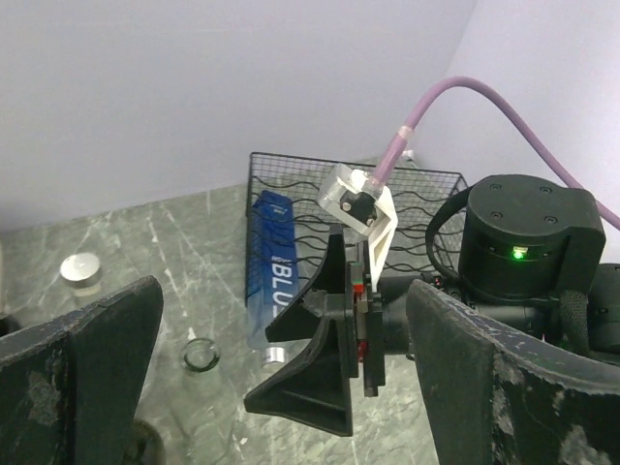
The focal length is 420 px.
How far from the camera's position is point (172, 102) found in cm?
65.4

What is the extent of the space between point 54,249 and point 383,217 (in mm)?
593

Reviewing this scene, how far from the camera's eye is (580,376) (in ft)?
0.218

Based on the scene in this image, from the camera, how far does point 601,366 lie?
0.253 feet

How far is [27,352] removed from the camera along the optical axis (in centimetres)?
7.8

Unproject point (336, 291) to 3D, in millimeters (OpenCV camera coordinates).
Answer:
(22, 48, 344)

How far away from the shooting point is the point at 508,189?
0.820 feet

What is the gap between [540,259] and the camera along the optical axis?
0.233 metres

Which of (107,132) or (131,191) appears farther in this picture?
(131,191)

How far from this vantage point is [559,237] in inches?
8.84

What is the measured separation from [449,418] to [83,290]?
1.181 ft

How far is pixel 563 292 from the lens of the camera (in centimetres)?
24.9

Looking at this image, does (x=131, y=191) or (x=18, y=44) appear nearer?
(x=18, y=44)

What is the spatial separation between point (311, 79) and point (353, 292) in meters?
0.590

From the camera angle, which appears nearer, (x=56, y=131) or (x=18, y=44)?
(x=18, y=44)

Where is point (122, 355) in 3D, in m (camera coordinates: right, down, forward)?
(-0.052, 0.034, 0.114)

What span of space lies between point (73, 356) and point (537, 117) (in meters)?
0.852
